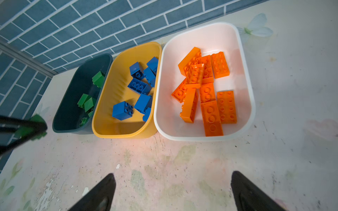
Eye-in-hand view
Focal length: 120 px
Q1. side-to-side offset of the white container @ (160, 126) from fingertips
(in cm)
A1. Best guess: 1.7 cm to the left.

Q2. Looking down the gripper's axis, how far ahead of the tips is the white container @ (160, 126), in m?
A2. I'd say 0.121 m.

